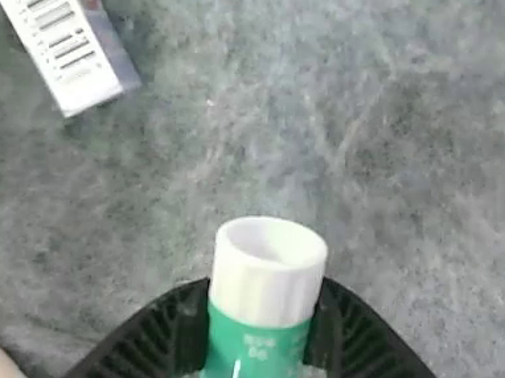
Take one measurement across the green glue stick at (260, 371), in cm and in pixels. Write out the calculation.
Physical size ≈ 1.9 cm
Opposite edges: (205, 364), (298, 377)
Size in the image = √((298 − 205)² + (377 − 364)²) = 94 px
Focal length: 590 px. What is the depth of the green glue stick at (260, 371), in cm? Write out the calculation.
Distance from the camera = focal length × physical size / size in the image = 590 × 1.9 / 94 = 11.9 cm
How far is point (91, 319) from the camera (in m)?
0.17
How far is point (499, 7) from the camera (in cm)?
14.5
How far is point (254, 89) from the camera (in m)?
0.15
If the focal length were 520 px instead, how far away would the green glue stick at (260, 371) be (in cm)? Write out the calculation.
Distance from the camera = focal length × physical size / size in the image = 520 × 1.9 / 94 = 10.5 cm
